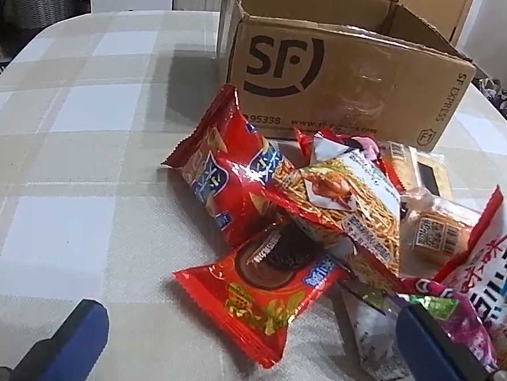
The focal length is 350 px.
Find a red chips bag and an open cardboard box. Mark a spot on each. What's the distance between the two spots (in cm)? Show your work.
Red chips bag: at (229, 172), depth ≈ 19.4 cm
Open cardboard box: at (347, 76), depth ≈ 24.7 cm
Difference across the image ≈ 11.8 cm
Depth difference = 24.7 - 19.4 = 5.3 cm
Distance = √(difference across the image² + depth difference²) = √(11.8² + 5.3²) = 12.9 cm
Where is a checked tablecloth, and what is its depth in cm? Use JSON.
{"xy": [49, 211], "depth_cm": 22.2}
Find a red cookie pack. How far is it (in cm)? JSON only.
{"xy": [262, 296], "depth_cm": 16.5}
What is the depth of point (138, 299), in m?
0.189
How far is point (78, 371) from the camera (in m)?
0.079
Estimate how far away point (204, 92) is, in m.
0.352
